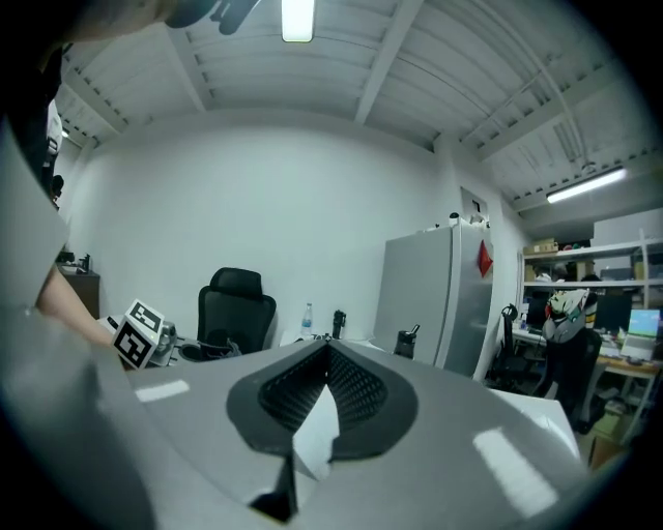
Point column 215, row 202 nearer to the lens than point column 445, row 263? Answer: no
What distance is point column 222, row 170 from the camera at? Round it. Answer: 102 cm
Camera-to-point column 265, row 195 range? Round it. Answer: 107 cm
